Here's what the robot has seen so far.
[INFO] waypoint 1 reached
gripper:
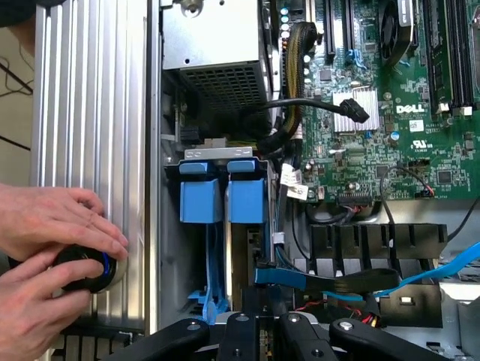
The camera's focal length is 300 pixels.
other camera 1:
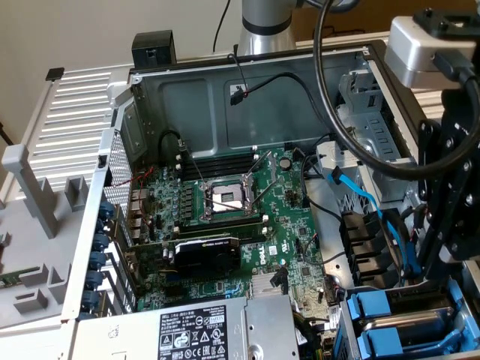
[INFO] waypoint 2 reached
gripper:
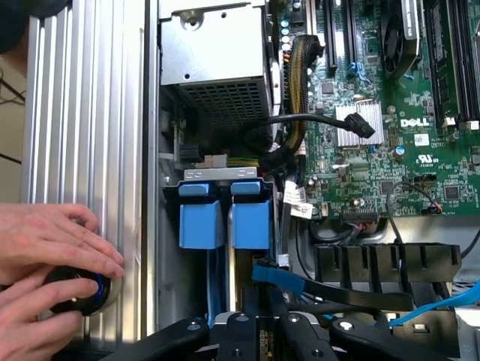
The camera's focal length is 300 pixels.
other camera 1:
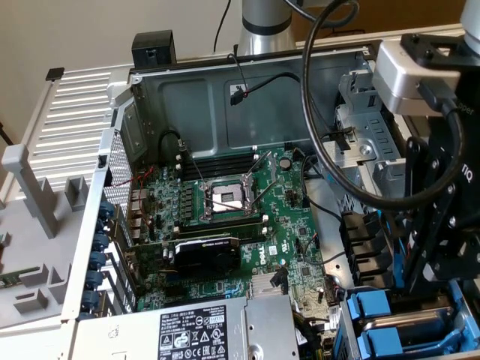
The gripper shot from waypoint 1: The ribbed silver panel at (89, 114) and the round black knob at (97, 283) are 0.217m apart.
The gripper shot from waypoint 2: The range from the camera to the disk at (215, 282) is 0.195m.
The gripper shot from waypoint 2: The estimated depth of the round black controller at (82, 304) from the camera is 0.304m.
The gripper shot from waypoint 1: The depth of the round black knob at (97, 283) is 0.329m.
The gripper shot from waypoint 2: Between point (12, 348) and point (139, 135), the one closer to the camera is point (12, 348).
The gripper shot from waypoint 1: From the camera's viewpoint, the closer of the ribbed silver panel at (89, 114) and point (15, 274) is point (15, 274).
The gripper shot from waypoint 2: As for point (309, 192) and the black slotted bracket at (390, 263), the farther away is point (309, 192).
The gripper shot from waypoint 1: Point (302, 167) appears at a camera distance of 0.314m.
